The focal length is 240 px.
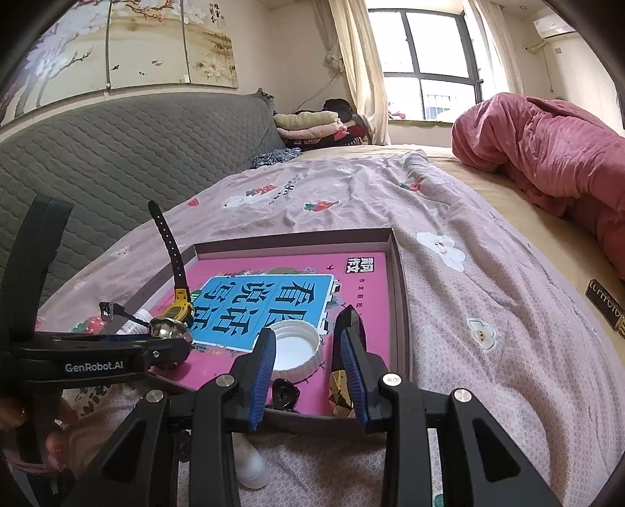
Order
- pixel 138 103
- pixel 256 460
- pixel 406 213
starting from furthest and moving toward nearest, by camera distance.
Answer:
pixel 138 103, pixel 406 213, pixel 256 460

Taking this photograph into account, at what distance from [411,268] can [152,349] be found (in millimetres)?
256

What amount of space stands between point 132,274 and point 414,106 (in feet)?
12.013

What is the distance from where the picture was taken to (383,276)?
24.1cm

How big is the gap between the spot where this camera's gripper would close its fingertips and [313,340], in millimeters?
44

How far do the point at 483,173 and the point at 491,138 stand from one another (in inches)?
6.53

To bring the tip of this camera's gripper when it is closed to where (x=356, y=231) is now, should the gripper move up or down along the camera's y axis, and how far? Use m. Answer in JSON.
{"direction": "up", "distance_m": 0.087}

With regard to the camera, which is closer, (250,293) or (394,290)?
(394,290)

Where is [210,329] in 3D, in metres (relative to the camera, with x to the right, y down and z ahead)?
(-0.098, 0.055, 0.216)

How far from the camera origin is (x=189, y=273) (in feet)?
1.084

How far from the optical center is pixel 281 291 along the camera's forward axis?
252 mm

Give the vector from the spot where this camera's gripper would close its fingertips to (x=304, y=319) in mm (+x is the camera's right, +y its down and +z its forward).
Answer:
(-7, 5, 82)

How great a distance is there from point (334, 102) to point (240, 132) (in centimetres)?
159.1

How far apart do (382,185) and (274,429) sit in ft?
1.827

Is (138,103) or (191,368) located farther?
(138,103)

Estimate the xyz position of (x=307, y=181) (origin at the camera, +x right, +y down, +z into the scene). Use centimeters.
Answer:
(-1.0, -26.2, 65.5)

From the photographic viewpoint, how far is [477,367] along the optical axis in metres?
0.136

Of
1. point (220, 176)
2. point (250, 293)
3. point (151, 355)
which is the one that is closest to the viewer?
point (151, 355)

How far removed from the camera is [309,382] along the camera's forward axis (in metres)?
0.153

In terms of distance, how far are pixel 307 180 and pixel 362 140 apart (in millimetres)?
1806

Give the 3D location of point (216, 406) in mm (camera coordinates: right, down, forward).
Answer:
(-30, 42, 62)

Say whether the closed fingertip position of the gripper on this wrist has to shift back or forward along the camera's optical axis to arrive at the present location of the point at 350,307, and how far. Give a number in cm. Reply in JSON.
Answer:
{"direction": "forward", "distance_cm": 5.1}

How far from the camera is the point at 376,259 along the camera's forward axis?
27.2 centimetres

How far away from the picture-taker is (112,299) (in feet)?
1.005

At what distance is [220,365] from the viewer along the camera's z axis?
177 mm

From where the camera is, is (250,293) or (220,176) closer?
(250,293)

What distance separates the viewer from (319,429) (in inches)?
4.38
